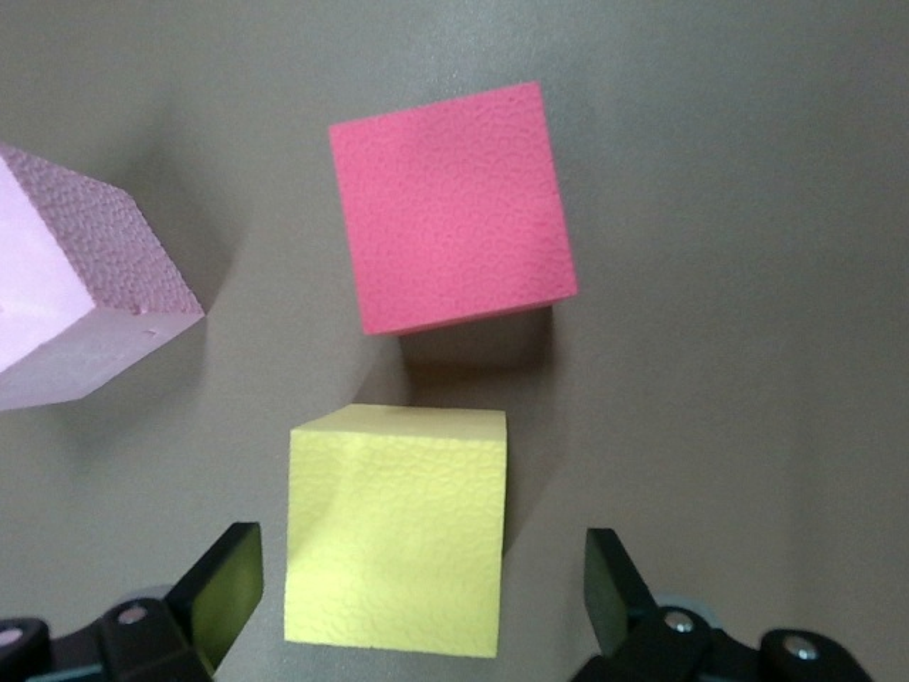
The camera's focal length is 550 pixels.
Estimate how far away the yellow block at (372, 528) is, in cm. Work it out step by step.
True size ≈ 5.9 cm
Endpoints: (287, 524), (502, 535)
Apparent size = √((502 − 287)² + (535 − 524)²) = 215 px
Depth = focal length × true size ÷ apparent size = 550 × 5.9 ÷ 215 = 15.1 cm
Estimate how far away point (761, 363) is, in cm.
20.2
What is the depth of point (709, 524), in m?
0.204
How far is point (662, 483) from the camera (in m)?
0.206
